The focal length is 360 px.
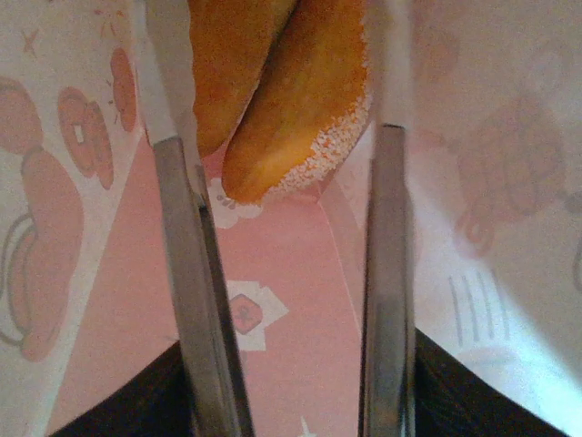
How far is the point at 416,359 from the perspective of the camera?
0.073 metres

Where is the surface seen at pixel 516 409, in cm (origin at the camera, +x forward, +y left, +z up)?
(5.3, -3.4, -2.8)

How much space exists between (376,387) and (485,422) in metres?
0.026

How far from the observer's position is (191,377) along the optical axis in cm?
7.1

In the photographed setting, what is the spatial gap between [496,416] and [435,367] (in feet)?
0.050

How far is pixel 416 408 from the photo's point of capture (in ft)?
0.242

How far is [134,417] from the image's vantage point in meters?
0.055

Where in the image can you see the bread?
[300,118]

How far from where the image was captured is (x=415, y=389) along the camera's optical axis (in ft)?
0.244

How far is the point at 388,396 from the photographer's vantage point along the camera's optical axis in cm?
7.3

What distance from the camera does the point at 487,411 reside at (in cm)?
5.4

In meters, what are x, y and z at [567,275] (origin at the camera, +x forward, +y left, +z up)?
(0.142, -0.112, -0.022)

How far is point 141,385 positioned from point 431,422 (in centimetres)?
5.6

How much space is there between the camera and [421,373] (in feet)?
0.233

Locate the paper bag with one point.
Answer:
(291, 300)
